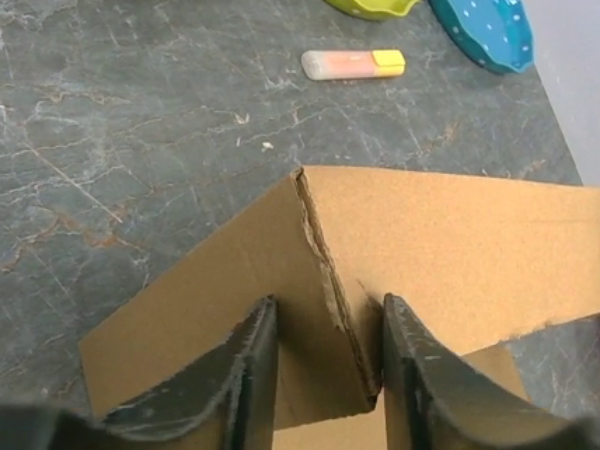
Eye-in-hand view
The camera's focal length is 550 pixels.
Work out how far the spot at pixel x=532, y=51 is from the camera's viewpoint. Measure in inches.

26.3 in

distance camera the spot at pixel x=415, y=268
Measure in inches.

5.9 in

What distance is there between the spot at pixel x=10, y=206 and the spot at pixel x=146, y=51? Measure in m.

0.134 m

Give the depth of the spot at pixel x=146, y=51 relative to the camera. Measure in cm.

34.8 cm

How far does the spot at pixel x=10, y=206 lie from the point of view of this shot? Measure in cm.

26.8 cm

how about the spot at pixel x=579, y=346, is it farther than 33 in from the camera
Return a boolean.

False

